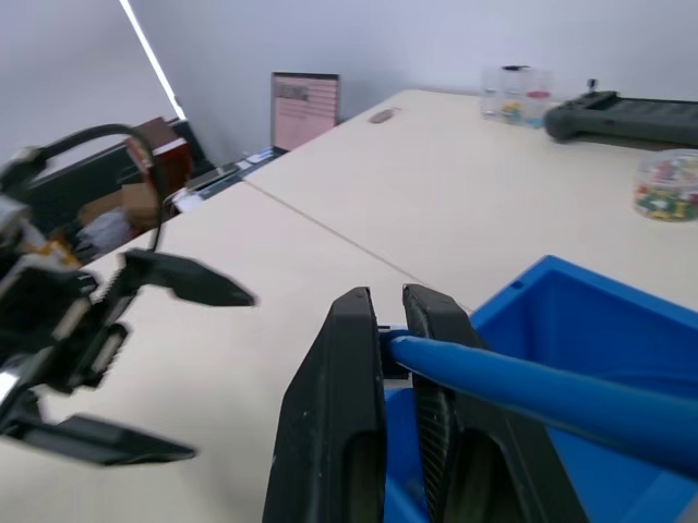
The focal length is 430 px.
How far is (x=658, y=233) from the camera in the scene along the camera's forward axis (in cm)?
35.0

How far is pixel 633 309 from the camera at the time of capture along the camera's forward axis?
0.678ft

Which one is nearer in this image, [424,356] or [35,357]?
[424,356]

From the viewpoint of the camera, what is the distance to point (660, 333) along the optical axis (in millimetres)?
200

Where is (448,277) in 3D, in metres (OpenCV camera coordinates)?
(0.091, 0.015, 0.376)

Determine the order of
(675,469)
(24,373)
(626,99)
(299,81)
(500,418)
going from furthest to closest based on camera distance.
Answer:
(299,81) > (626,99) > (24,373) > (500,418) > (675,469)

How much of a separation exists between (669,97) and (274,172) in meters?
0.548

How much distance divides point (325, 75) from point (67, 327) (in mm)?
791

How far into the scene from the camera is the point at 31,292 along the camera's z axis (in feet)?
0.603

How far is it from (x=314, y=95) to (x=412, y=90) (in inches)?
8.34

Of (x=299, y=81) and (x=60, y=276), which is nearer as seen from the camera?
(x=60, y=276)

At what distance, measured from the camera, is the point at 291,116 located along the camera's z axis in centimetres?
99.3

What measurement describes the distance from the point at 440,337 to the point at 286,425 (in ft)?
0.096

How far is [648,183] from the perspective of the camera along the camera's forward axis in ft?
1.202

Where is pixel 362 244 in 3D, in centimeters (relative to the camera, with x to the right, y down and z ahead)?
(1.9, -1.7, 45.6)

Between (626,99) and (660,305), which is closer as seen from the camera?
(660,305)

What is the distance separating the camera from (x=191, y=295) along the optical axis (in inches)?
8.44

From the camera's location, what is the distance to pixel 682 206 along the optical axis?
344mm

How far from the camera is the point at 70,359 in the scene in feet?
0.648

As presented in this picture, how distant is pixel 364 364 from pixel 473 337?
0.067 ft

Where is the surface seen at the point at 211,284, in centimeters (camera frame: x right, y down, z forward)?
(-6.5, 1.2, 21.0)

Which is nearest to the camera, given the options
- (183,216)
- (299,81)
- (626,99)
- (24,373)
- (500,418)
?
(500,418)

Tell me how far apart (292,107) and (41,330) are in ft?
2.907
